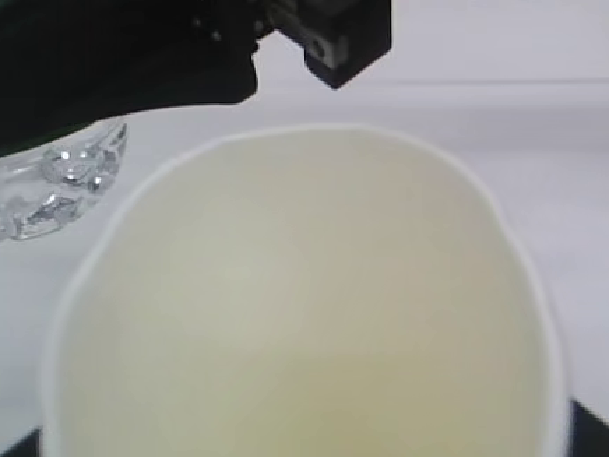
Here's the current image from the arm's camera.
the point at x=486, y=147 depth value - 36.5 centimetres
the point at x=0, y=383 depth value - 26.5 centimetres
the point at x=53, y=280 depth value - 31.3 centimetres
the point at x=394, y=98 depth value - 42.3 centimetres
